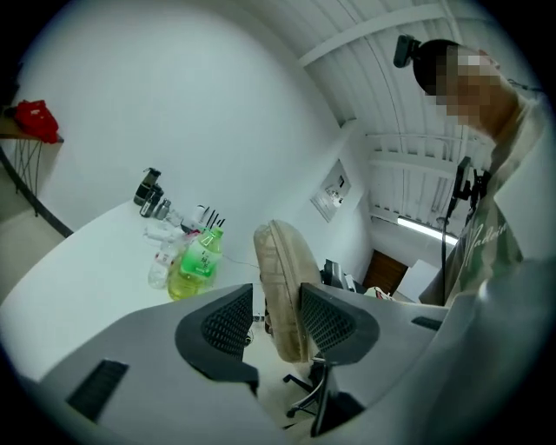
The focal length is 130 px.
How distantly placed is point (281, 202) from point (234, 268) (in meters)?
0.827

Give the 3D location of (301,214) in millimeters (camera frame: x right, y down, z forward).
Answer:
(240, -64, 1257)

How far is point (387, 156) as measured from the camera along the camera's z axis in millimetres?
1415

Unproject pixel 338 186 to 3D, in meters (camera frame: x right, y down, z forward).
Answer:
(0.704, -0.396, 1.405)

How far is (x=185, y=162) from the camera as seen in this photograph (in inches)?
31.20

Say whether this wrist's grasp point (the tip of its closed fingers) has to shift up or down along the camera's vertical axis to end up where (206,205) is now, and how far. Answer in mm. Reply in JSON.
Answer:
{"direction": "up", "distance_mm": 176}

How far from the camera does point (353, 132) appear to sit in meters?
1.287

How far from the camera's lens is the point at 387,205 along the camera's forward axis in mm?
2321

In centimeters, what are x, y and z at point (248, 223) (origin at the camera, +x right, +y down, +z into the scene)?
(-26.6, 2.8, 121.4)

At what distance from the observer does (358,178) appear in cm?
159.6

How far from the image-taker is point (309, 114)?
1.145 m

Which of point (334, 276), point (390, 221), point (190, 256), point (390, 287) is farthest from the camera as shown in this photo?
point (390, 287)

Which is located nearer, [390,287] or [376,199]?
[376,199]

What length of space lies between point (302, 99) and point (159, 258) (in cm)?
166.3

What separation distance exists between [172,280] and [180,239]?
14.7 centimetres

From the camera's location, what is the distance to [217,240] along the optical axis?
38.7 cm

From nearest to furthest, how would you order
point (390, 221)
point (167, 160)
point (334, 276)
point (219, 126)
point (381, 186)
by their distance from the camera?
point (334, 276), point (167, 160), point (219, 126), point (381, 186), point (390, 221)

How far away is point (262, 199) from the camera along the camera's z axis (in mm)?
1208

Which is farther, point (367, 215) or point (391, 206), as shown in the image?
point (367, 215)

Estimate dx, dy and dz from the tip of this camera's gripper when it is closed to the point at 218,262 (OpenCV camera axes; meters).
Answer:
(-0.200, 0.085, 0.288)

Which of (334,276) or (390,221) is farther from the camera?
(390,221)

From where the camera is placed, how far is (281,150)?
1144 mm

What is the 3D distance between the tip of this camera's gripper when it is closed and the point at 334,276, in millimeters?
66

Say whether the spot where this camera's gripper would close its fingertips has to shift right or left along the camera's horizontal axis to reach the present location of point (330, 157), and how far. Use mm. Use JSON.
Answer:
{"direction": "right", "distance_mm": 569}

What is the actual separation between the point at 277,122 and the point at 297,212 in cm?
85.9

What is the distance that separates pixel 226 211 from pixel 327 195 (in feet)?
3.430

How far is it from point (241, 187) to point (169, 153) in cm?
61.4
